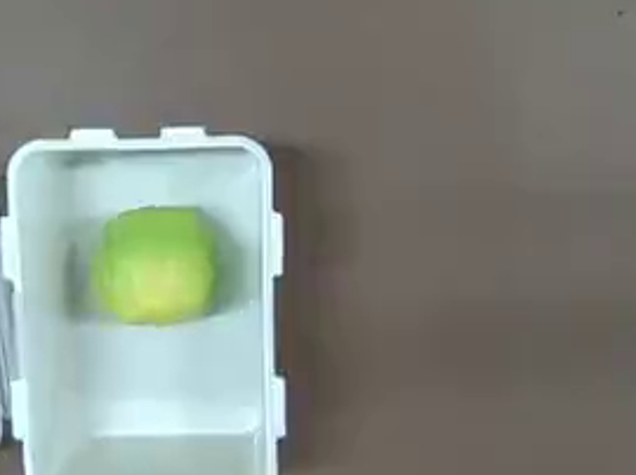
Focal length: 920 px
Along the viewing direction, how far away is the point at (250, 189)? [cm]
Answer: about 61.4 cm
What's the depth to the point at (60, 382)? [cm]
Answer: about 58.0 cm
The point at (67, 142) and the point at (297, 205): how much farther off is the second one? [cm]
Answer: about 11.5 cm
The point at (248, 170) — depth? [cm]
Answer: about 61.2 cm
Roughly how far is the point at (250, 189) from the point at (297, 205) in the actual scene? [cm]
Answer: about 3.4 cm
